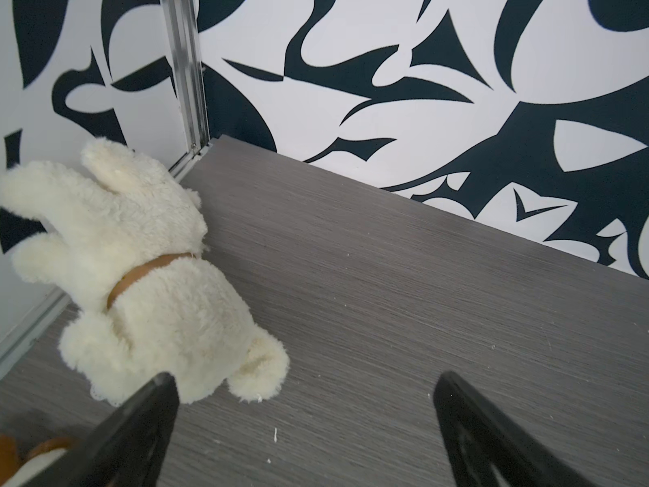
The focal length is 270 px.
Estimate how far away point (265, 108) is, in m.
0.476
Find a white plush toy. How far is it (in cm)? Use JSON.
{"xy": [173, 322], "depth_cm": 19.7}
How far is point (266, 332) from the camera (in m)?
0.284
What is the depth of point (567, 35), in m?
0.318
